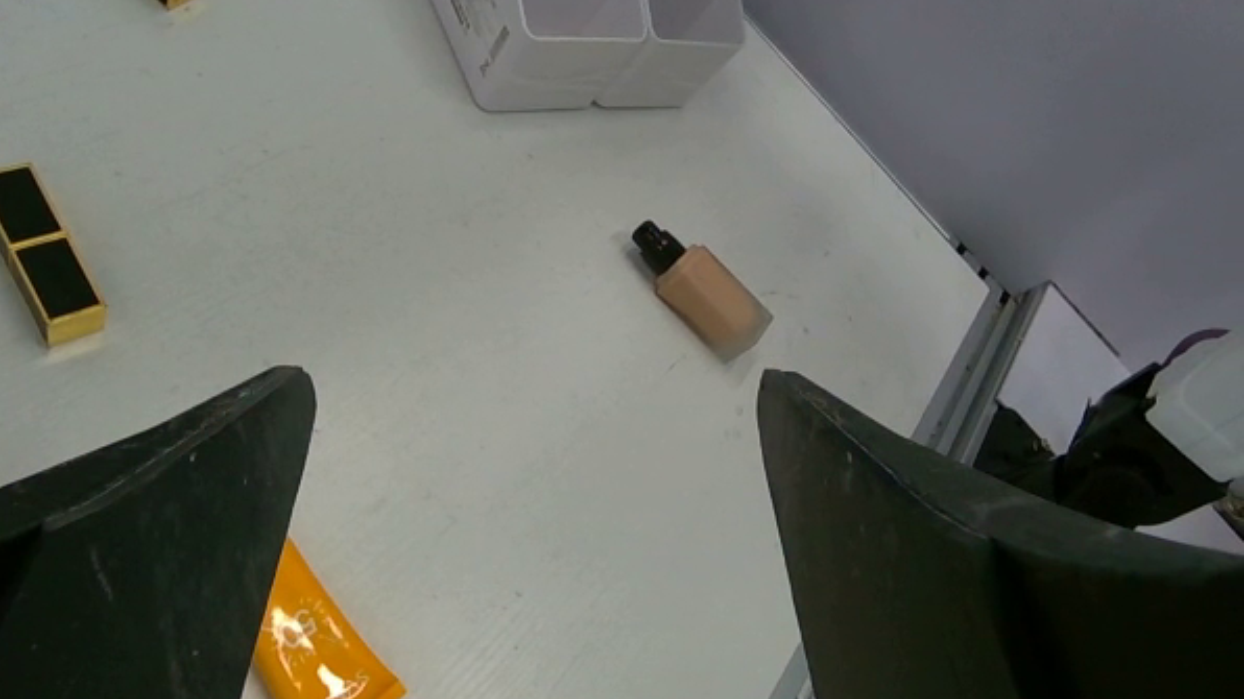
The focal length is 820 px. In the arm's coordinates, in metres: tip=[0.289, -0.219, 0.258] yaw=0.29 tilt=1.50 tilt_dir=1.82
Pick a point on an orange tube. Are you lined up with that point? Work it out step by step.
Orange tube: pixel (332, 689)
Going straight down, the gripper lands at: (270, 636)
Gap right in the image ≈ 0.025 m
Gap up in the image ≈ -0.020 m
Image right, in the arm's axes = (cos(yaw), sin(yaw)) = (cos(0.29), sin(0.29)) = (0.958, 0.286)
Image up, in the arm's axes = (-sin(yaw), cos(yaw)) = (-0.286, 0.958)
Move = gap right · image right + gap up · image up = 0.025 · (0.958, 0.286) + (-0.020) · (-0.286, 0.958) = (0.030, -0.012) m
Goal = tip + move = (0.289, -0.219) + (0.030, -0.012) = (0.319, -0.231) m
Distance to move = √(0.030² + (-0.012)²) = 0.032 m
Lined up (within 0.02 m)? 0.032 ≥ 0.02, so no
